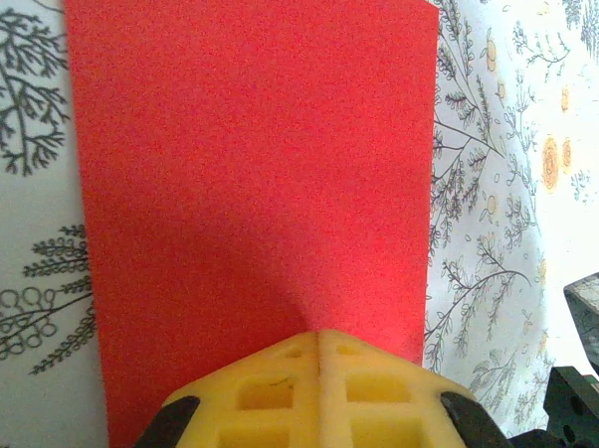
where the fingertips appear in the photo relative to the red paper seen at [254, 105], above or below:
below
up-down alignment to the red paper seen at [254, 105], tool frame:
up by 57 millimeters
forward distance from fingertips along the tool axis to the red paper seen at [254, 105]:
11 millimeters
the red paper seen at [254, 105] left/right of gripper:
left
